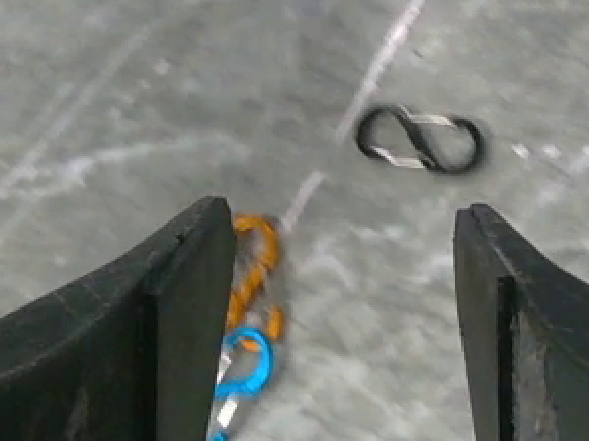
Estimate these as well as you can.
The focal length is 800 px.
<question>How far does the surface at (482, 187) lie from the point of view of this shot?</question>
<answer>Roughly 0.286 m.</answer>
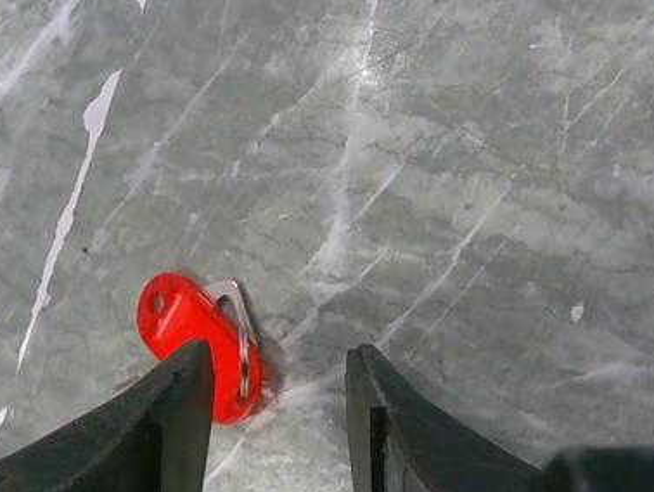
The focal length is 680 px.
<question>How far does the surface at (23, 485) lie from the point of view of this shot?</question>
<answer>Roughly 0.070 m.</answer>
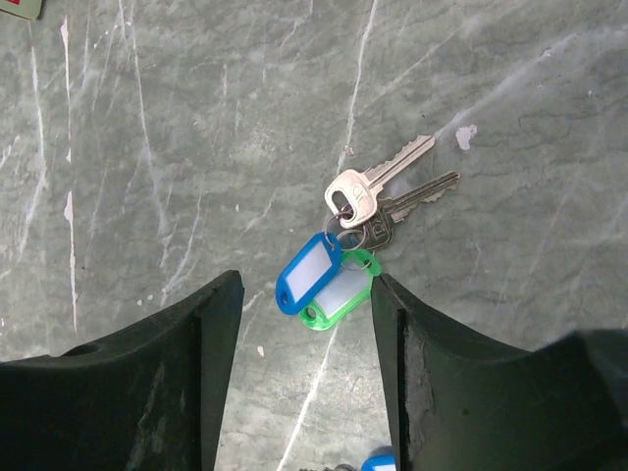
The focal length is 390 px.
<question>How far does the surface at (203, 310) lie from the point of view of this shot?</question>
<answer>Roughly 0.104 m.</answer>
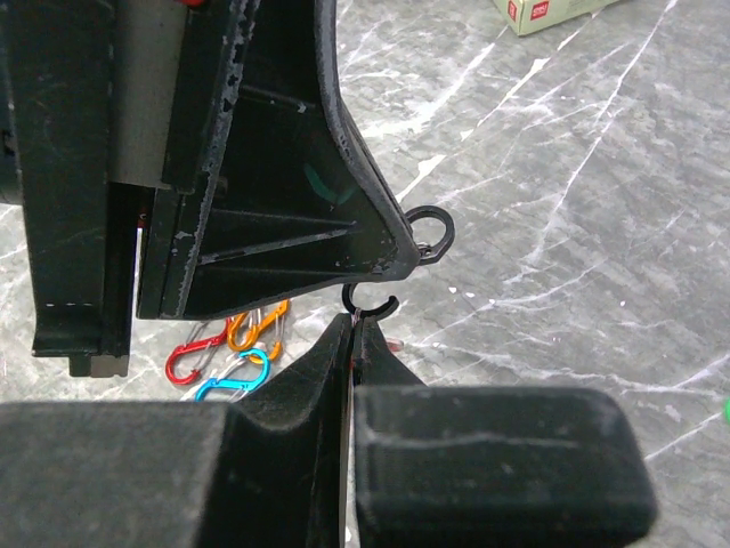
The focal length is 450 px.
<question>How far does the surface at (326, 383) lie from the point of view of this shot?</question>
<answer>Roughly 0.088 m.</answer>
